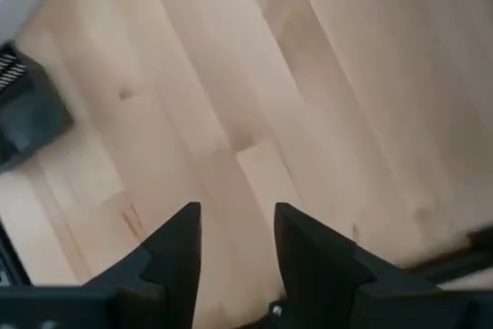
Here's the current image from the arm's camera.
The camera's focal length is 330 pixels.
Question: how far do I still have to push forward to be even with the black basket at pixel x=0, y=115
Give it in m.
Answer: 0.318

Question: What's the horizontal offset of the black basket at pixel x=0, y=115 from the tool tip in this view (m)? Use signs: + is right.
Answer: -0.283

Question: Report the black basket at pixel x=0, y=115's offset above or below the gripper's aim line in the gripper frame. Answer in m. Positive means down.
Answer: 0.036

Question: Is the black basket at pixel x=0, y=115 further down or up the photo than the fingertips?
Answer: up

